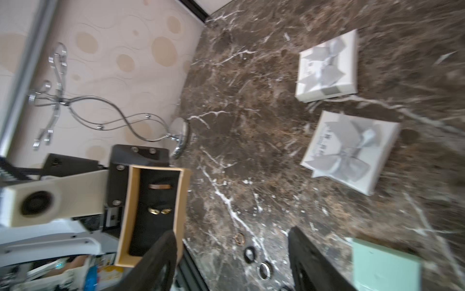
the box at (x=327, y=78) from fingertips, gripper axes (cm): right 12.6, up 6.5, forward 17.2
